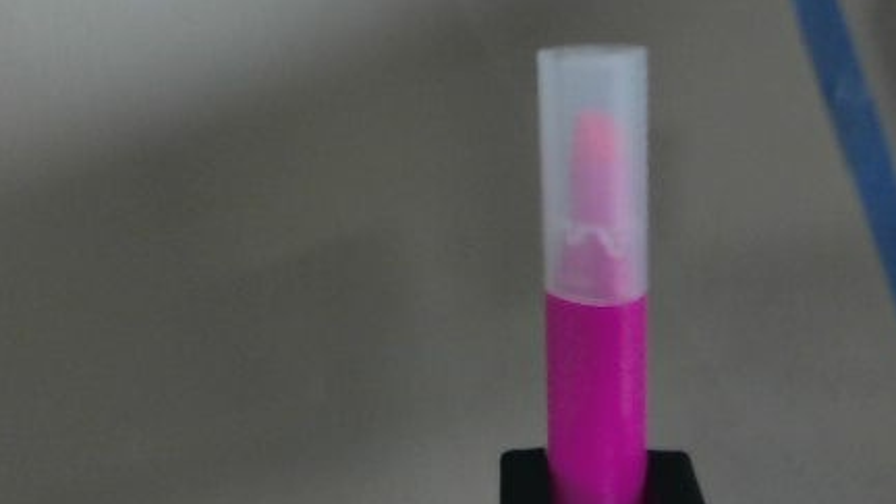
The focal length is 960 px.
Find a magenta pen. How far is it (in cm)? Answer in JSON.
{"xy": [590, 88], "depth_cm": 13.7}
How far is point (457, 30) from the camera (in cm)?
21.1
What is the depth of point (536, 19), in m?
0.211
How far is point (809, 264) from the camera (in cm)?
21.6
